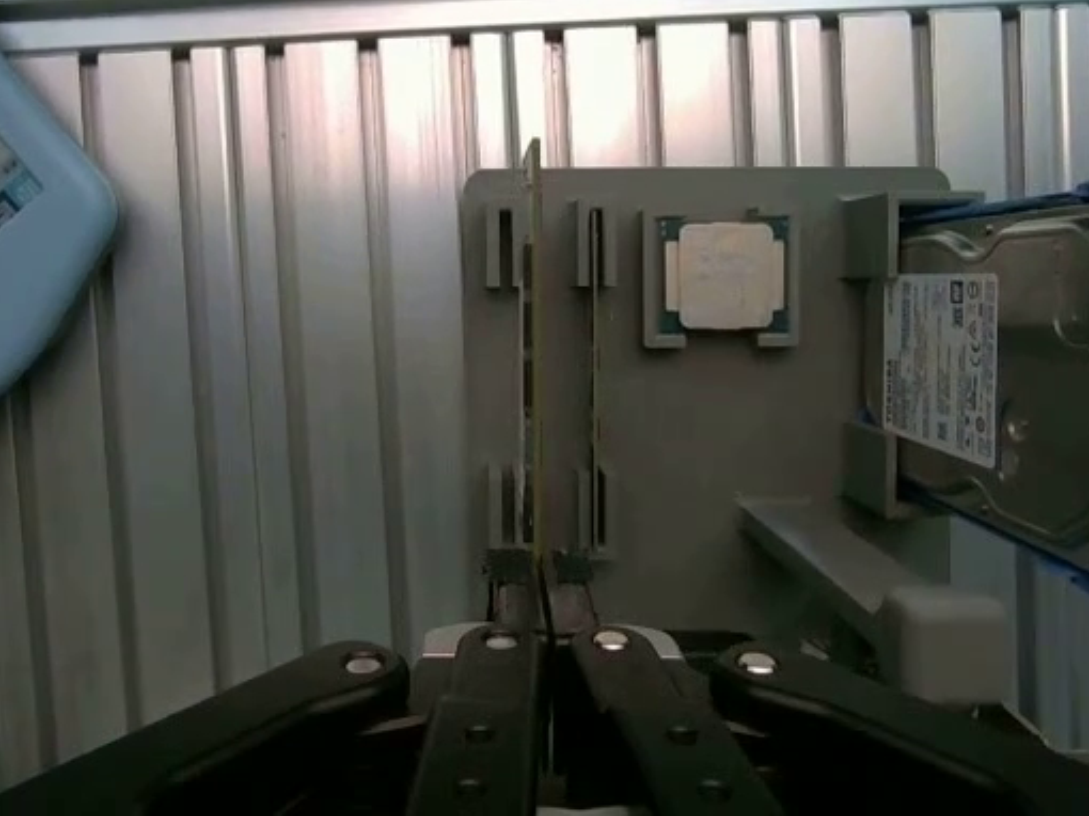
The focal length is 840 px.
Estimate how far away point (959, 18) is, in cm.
36.2
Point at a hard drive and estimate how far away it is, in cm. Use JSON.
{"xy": [1019, 357], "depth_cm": 25.0}
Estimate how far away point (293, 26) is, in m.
0.360
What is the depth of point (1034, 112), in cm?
36.4
